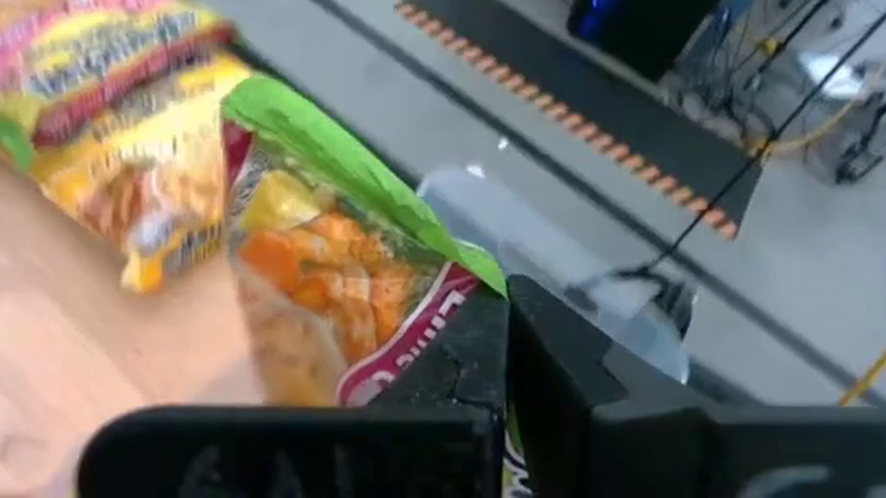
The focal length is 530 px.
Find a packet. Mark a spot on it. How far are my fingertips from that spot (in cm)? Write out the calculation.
Where the fingertips would meet: at (498, 298), depth ≈ 10.9 cm
Packet: at (135, 179), depth ≈ 24.8 cm
Forward = object depth - fingertip depth = 24.8 - 10.9 = 13.9 cm
Right of the fingertips ≈ -15.7 cm
Down from the fingertips ≈ -3.2 cm
Total distance = √(forward² + right² + down²) = √(13.9² + (-15.7)² + (-3.2)²) = 21.2 cm
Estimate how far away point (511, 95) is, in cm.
186.9
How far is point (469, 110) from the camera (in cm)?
175.2
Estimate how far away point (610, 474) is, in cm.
5.3
